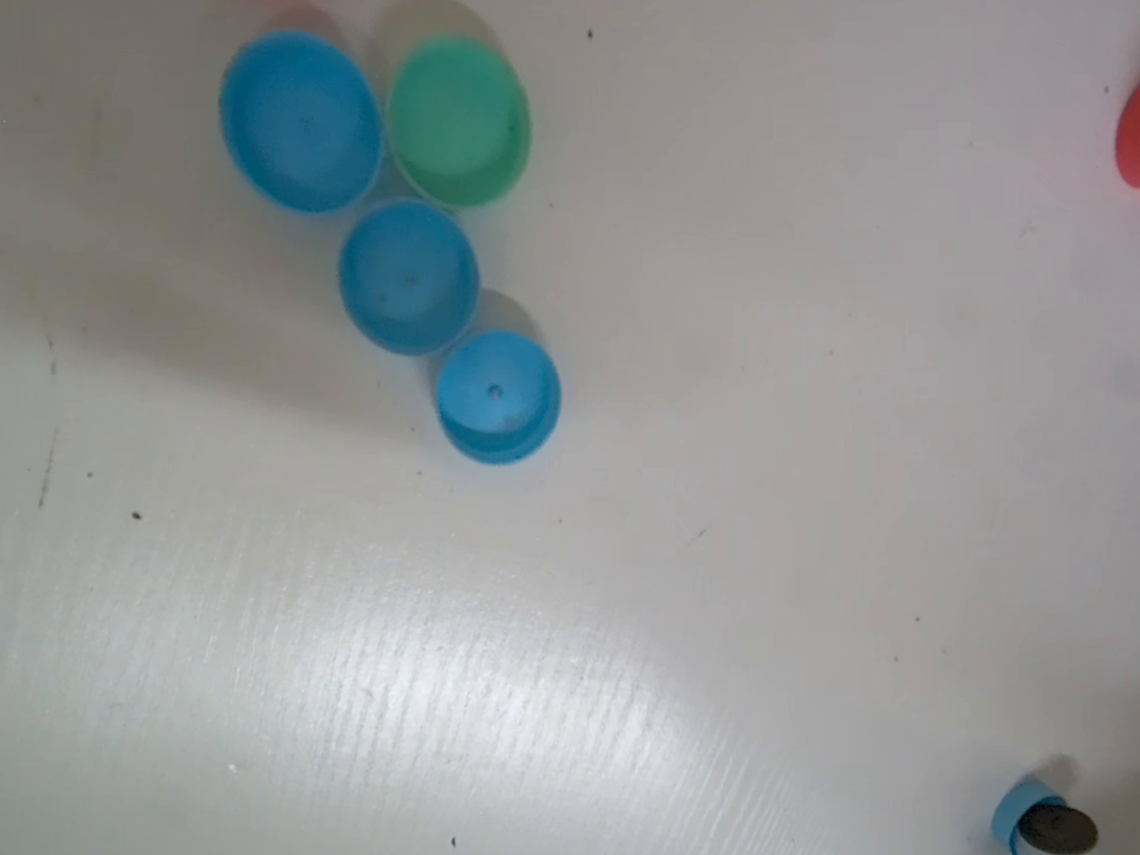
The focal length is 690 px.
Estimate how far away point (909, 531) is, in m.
0.19
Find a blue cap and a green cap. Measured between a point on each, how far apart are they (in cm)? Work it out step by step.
Blue cap: pixel (301, 117), depth ≈ 12.0 cm
Green cap: pixel (457, 121), depth ≈ 12.6 cm
Offset across the image ≈ 2.6 cm
Depth offset = 12.6 − 12.0 = 0.6 cm
Straight-line distance = √(offset across the image² + depth offset²) = √(2.6² + 0.6²) = 2.7 cm
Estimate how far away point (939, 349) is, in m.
0.18
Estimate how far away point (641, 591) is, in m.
0.17
